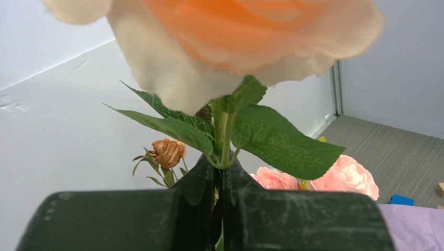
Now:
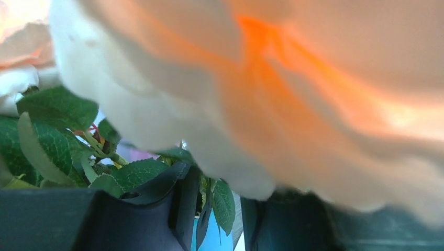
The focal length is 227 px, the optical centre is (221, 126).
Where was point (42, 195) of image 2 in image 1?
on the gripper
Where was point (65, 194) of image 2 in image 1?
on the gripper
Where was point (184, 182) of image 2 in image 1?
on the gripper
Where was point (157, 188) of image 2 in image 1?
on the gripper
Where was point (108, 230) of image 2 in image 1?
on the gripper
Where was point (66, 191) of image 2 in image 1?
on the gripper
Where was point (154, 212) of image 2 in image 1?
on the gripper
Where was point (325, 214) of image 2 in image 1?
on the gripper
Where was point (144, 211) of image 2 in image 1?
on the gripper
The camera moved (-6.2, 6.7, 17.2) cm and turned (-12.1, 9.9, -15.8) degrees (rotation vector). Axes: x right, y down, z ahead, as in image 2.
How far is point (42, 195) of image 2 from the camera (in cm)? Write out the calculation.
Same point in image 1: it moves with the camera, so can't triangulate
Estimated depth ≈ 3.3 cm
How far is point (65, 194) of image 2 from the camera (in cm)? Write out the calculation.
Same point in image 1: it moves with the camera, so can't triangulate
Estimated depth ≈ 3.4 cm
